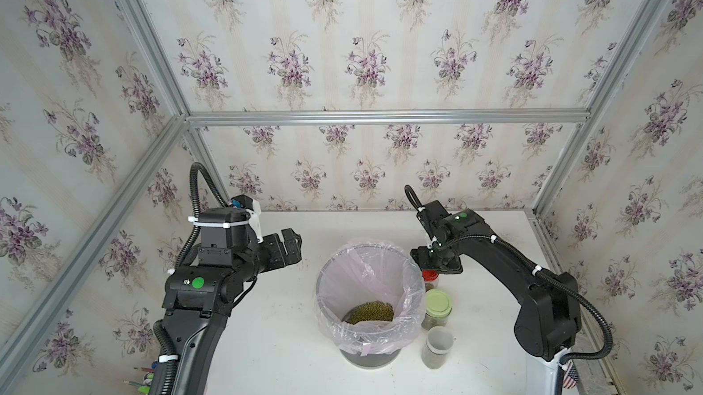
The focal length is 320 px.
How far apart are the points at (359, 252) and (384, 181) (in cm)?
47.1
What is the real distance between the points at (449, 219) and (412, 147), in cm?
49.9
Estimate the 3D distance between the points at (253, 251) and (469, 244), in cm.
39.6
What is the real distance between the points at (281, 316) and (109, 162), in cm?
55.9
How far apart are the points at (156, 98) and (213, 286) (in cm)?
71.1
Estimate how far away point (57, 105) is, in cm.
59.5
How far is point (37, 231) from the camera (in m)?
0.559
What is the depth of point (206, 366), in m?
0.424
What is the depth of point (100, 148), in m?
0.688
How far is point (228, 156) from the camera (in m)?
1.084
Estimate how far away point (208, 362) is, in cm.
42.9
